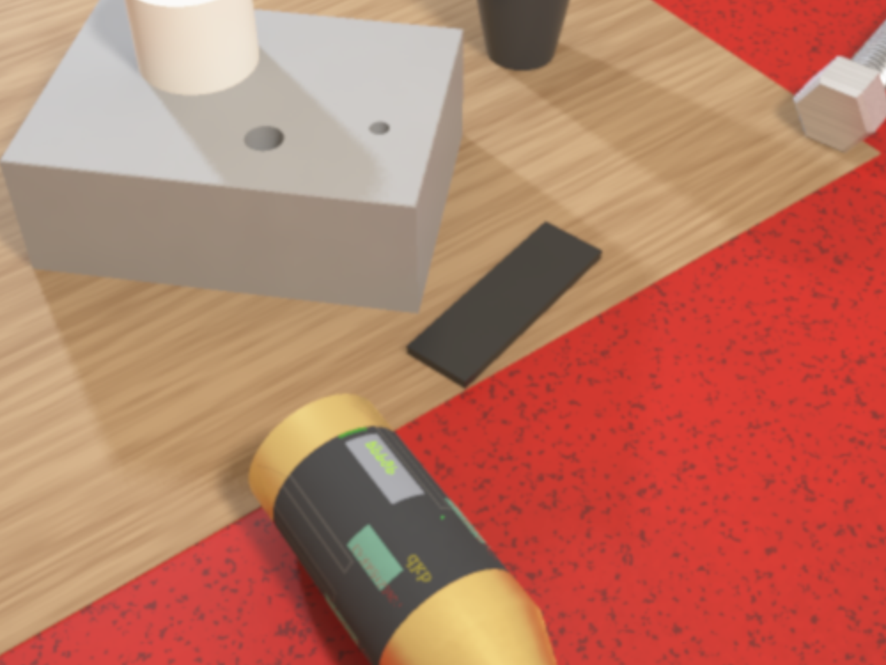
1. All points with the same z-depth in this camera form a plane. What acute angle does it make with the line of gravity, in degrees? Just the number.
47
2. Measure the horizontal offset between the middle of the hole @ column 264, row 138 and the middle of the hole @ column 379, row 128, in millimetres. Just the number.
41
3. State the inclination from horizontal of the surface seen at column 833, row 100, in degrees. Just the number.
89
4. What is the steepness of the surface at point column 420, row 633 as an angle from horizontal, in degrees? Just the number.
35
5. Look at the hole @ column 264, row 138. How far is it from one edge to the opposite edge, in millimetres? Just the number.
14
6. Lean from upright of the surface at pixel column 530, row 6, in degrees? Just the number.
8
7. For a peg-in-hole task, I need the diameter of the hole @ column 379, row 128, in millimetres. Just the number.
8
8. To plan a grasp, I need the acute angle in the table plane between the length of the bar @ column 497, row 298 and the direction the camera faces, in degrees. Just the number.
39
